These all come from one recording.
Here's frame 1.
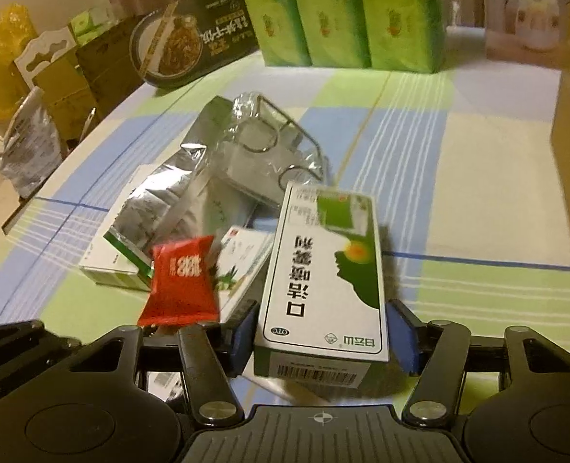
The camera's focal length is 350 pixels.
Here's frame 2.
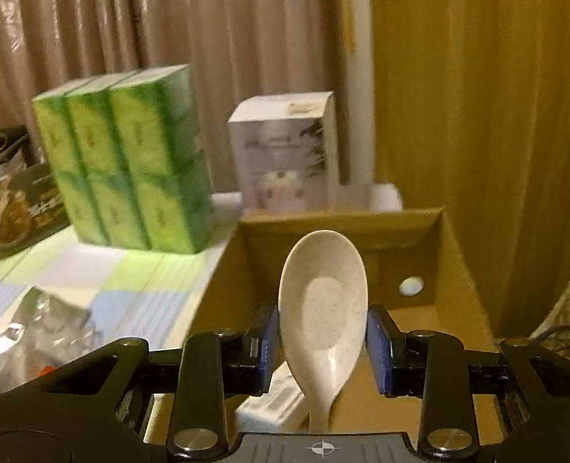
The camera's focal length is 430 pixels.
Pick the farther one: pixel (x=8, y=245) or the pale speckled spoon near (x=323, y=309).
pixel (x=8, y=245)

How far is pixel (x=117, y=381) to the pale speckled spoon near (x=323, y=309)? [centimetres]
8.5

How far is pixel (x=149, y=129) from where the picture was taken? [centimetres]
53.6

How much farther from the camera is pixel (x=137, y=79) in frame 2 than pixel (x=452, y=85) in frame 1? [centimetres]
18.9

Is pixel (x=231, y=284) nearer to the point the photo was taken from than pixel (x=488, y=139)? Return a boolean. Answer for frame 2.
true

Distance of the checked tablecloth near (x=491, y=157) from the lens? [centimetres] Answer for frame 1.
25.0

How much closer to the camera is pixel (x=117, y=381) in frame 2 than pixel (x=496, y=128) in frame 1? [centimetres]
19.5

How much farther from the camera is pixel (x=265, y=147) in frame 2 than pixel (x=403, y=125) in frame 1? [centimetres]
28.4

